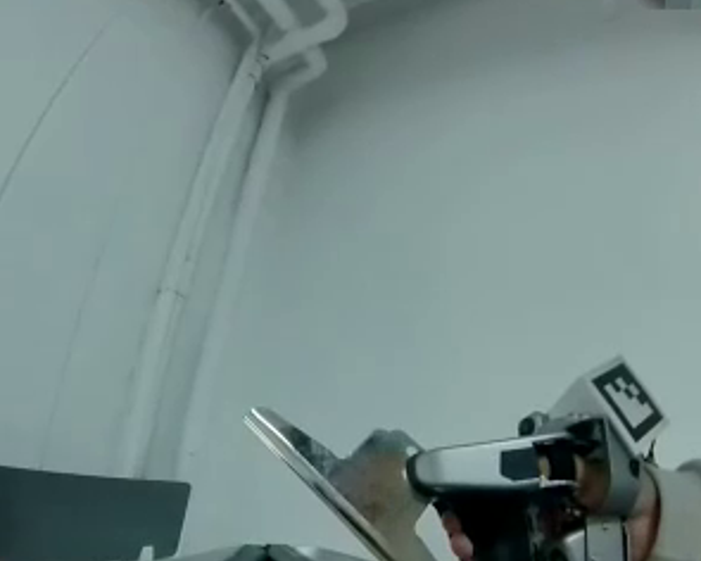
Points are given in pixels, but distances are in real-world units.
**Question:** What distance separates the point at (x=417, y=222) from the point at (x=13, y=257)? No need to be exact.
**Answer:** Somewhere around 126 cm.

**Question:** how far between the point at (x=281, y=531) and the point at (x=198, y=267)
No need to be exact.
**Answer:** approx 93 cm

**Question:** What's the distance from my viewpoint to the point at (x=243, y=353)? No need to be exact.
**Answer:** 133 cm.

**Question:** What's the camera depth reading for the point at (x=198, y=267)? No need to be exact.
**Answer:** Roughly 114 cm from the viewpoint.

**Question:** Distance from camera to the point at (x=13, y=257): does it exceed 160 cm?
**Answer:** nope

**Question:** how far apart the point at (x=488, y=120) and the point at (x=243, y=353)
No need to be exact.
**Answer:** Approximately 136 cm.

